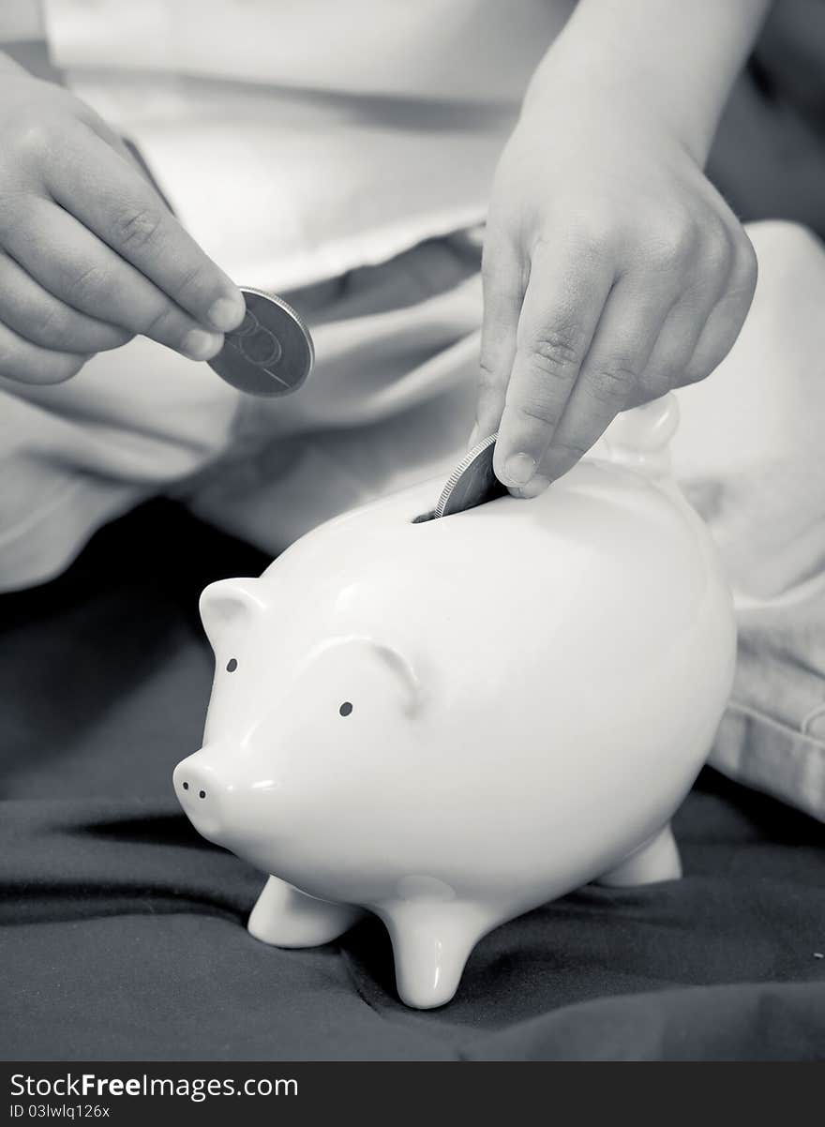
Find the real distance, not the image one, between the piggy bank at column 467, row 708 and the coin at column 266, row 349. 4.6 inches.
Could you estimate how far the piggy bank at column 467, row 708 is from the camera? 17.3 inches.
Estimate the distance from the camera to pixel column 257, row 310. 19.7 inches.
